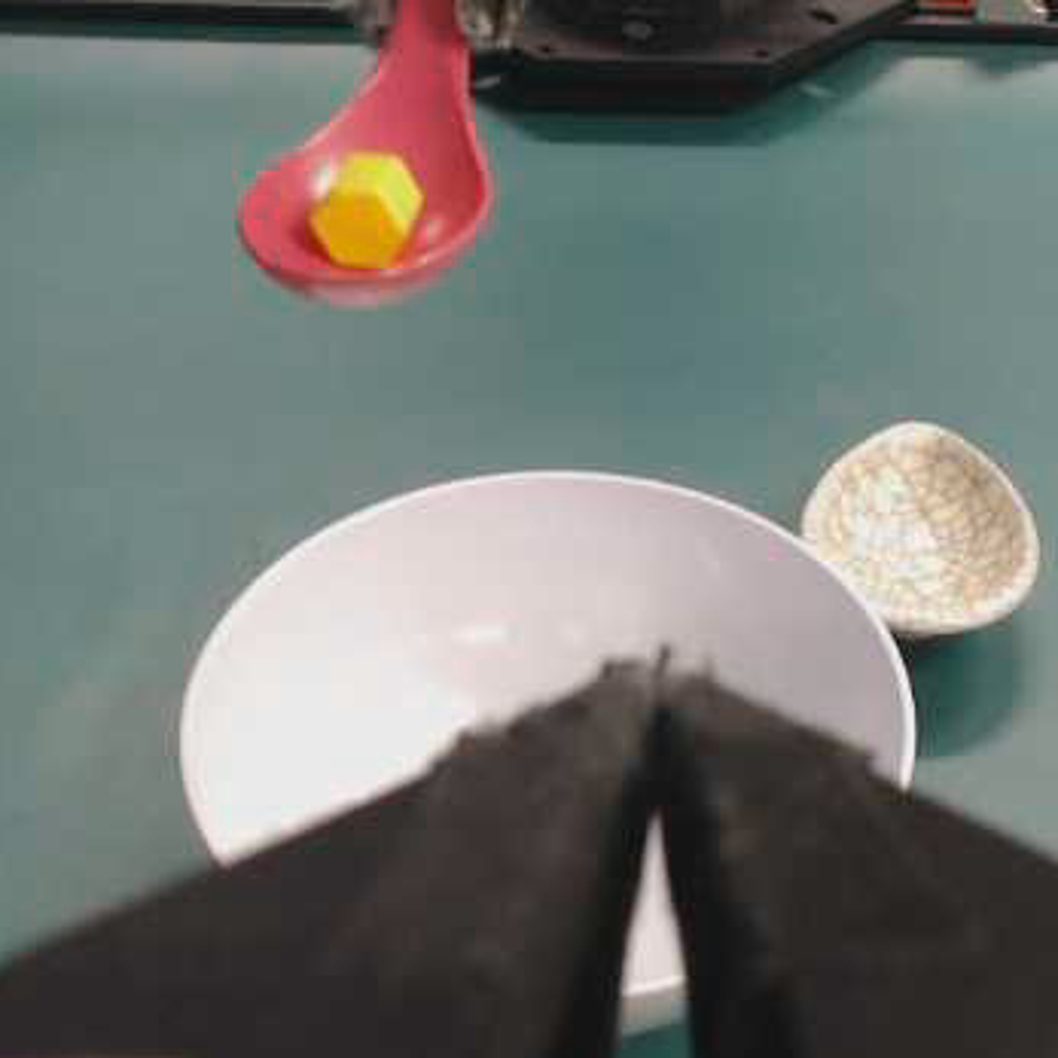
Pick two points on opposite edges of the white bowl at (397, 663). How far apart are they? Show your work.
Actual size ≈ 15.7 cm
Opposite edges: (190, 687), (869, 611)
Size in the image = sqrt((869 - 190)^2 + (687 - 611)^2) = 683 px
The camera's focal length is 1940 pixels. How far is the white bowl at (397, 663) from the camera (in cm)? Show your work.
Distance = focal length * actual size / size in the image = 1940 * 15.7 / 683 = 44.6 cm
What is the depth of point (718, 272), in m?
0.66
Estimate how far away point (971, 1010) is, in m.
0.07
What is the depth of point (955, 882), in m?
0.08
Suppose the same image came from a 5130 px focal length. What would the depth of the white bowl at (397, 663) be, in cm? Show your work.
Distance = focal length * actual size / size in the image = 5130 * 15.7 / 683 = 117.9 cm
